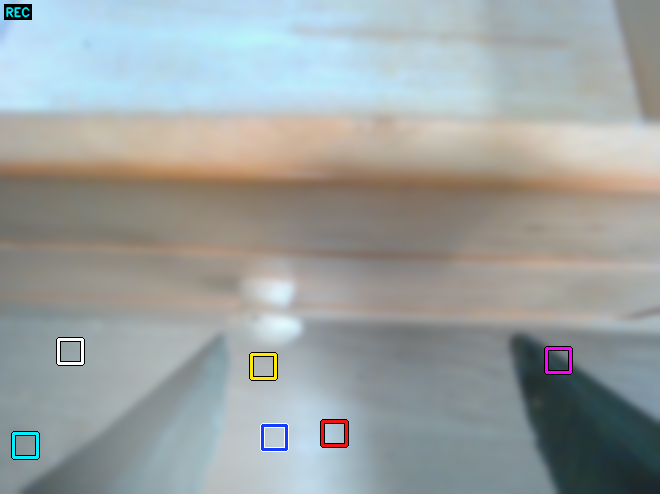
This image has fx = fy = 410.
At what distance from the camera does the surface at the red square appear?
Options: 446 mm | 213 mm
446 mm
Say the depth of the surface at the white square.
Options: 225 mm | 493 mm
493 mm
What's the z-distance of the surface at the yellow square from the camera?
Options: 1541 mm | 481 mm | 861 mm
481 mm
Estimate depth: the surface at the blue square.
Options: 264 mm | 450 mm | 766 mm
450 mm
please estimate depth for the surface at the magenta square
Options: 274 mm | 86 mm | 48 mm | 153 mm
86 mm
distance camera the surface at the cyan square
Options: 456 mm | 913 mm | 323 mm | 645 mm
456 mm
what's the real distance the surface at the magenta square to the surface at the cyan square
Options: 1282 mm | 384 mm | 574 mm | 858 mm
574 mm
